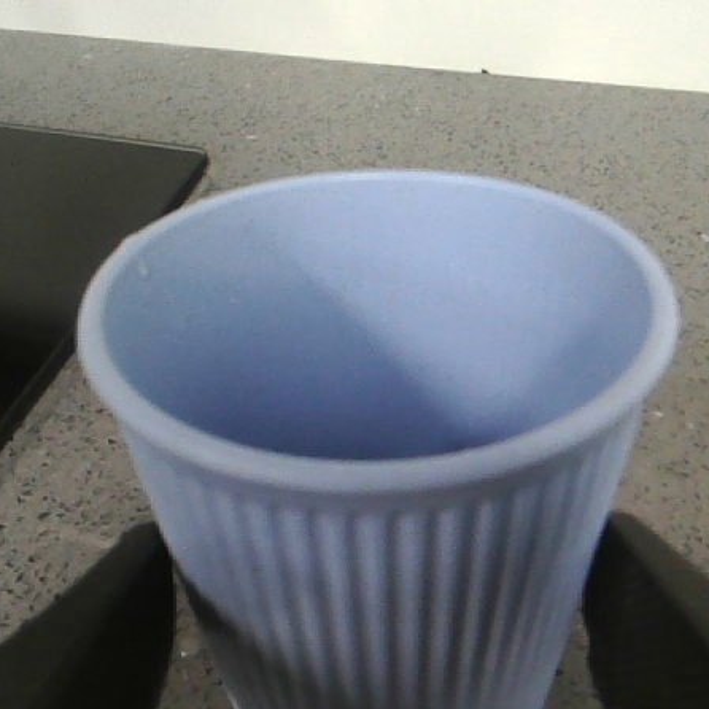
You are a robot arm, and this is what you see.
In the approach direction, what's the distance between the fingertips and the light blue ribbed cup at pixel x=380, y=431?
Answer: 0.063 metres.
